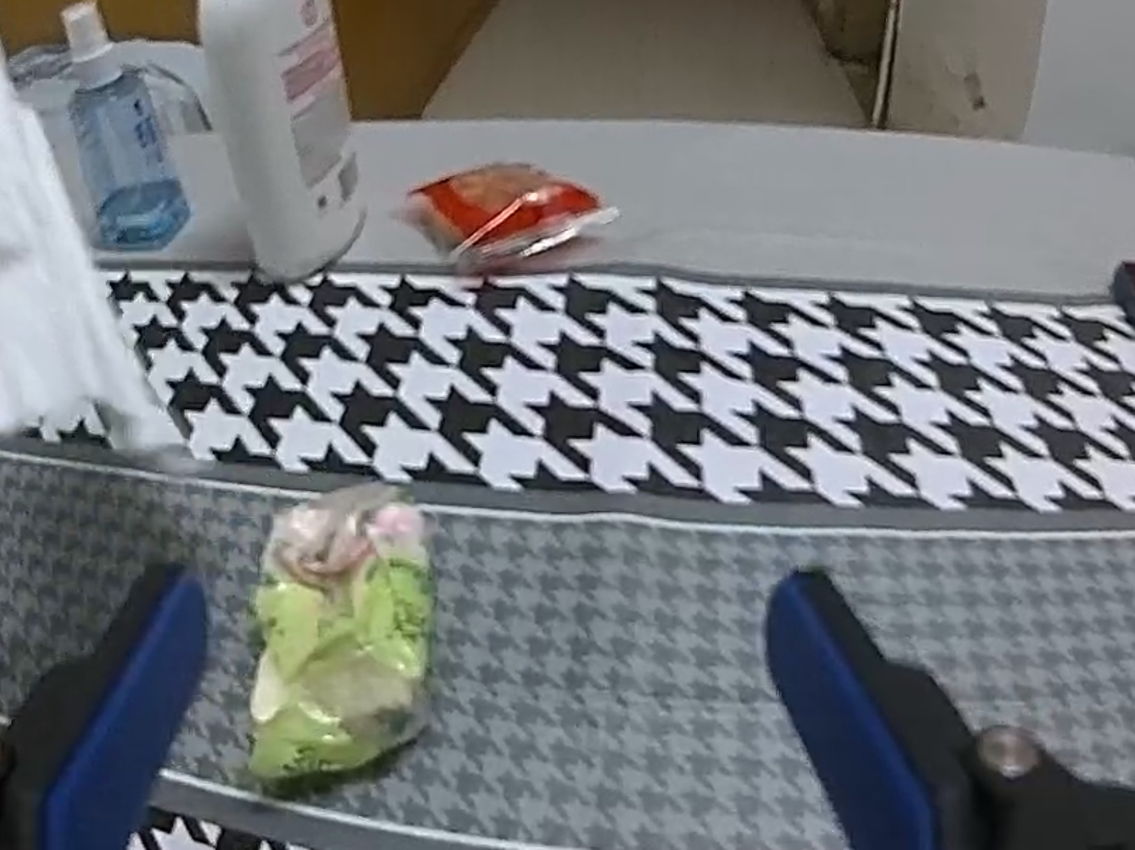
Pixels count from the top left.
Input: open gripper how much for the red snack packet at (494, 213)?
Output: 6.9 centimetres
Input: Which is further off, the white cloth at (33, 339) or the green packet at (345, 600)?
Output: the green packet
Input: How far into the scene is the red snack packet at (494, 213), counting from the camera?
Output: 35.8 centimetres
